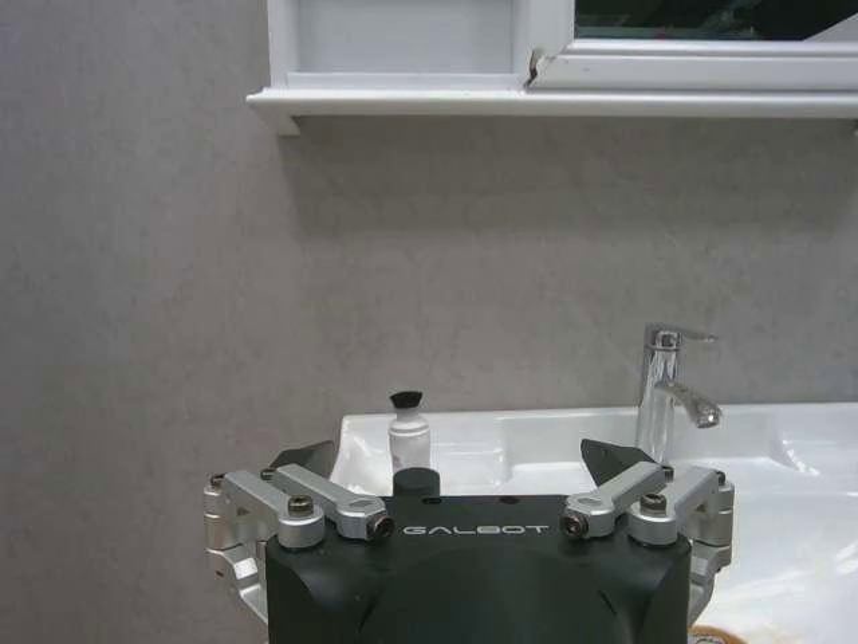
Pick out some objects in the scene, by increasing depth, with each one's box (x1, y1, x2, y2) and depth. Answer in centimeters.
white bottle: [389, 392, 430, 474]; 48.9 cm
white wall cabinet: [248, 0, 858, 134]; 56.3 cm
white sink: [331, 404, 858, 644]; 59.9 cm
chrome faucet: [635, 323, 721, 463]; 62.9 cm

